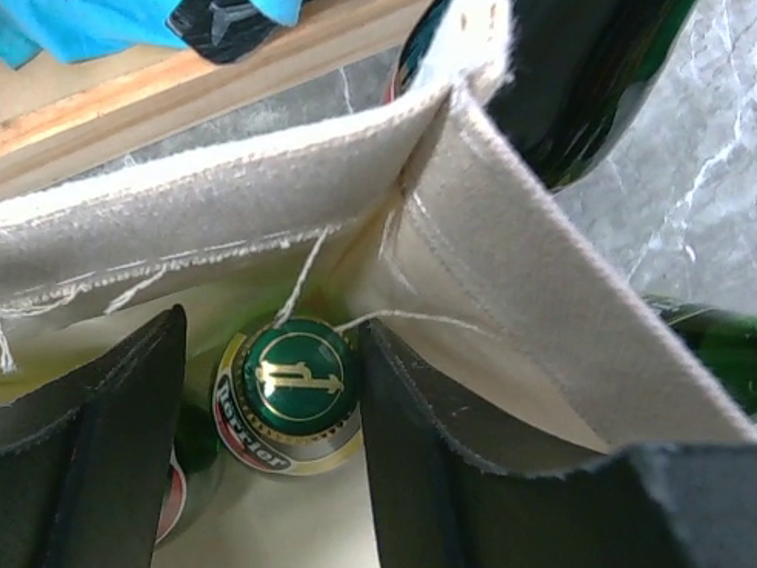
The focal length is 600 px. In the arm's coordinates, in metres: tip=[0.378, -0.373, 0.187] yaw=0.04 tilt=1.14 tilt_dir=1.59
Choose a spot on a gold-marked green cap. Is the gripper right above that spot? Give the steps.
Gold-marked green cap: pixel (299, 368)
Spot straight below the gripper: (271, 329)
Offset right in the picture ≈ 0.007 m
Offset up in the picture ≈ -0.011 m
Picture right, in the arm's axes = (cos(yaw), sin(yaw)) = (cos(0.04), sin(0.04)) = (0.999, 0.040)
Picture up, in the arm's axes = (-sin(yaw), cos(yaw)) = (-0.040, 0.999)
Move = offset right × picture right + offset up × picture up = 0.007 × (0.999, 0.040) + (-0.011) × (-0.040, 0.999) = (0.007, -0.011) m
Goal = tip + move = (0.378, -0.373) + (0.007, -0.011) = (0.385, -0.384) m
Length of the move = √(0.007² + (-0.011)²) = 0.013 m
Lined up (within 0.02 m)? 0.013 < 0.02, so yes
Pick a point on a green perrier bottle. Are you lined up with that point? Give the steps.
Green perrier bottle: pixel (743, 350)
Spot straight below the gripper: (271, 329)
Offset right in the picture ≈ 0.126 m
Offset up in the picture ≈ -0.003 m
Picture right, in the arm's axes = (cos(yaw), sin(yaw)) = (cos(0.04), sin(0.04)) = (0.999, 0.040)
Picture up, in the arm's axes = (-sin(yaw), cos(yaw)) = (-0.040, 0.999)
Move = offset right × picture right + offset up × picture up = 0.126 × (0.999, 0.040) + (-0.003) × (-0.040, 0.999) = (0.126, 0.002) m
Goal = tip + move = (0.378, -0.373) + (0.126, 0.002) = (0.504, -0.371) m
Length of the move = √(0.126² + 0.002²) = 0.126 m
Lined up (within 0.02 m)? 0.126 ≥ 0.02, so no
